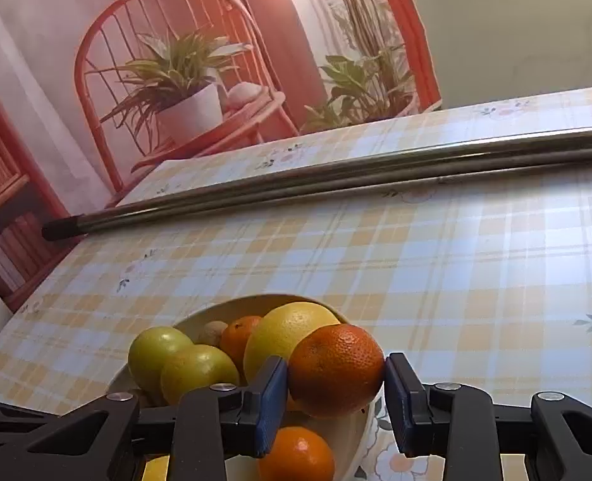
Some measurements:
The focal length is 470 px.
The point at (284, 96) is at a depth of 1.043 m.
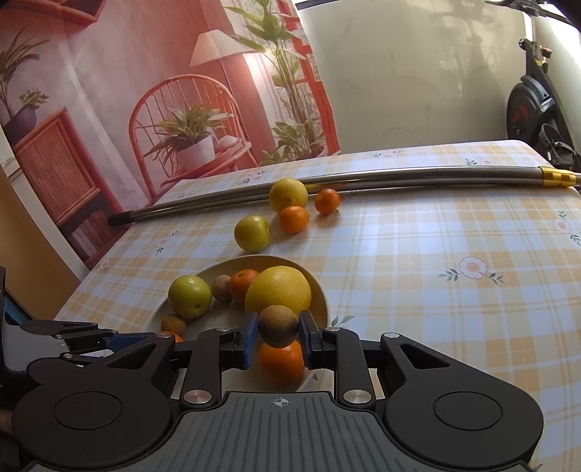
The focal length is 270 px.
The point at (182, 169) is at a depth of 0.850 m.
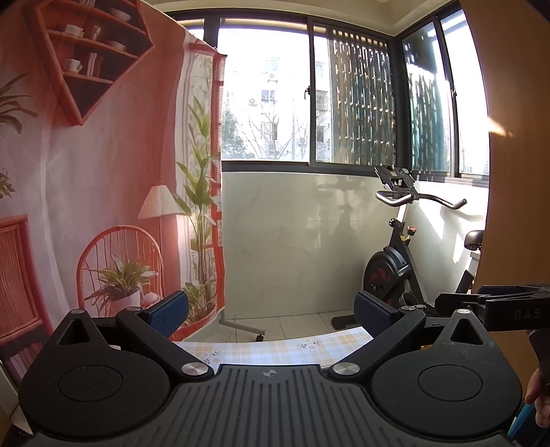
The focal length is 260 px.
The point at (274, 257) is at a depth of 1.645 m.
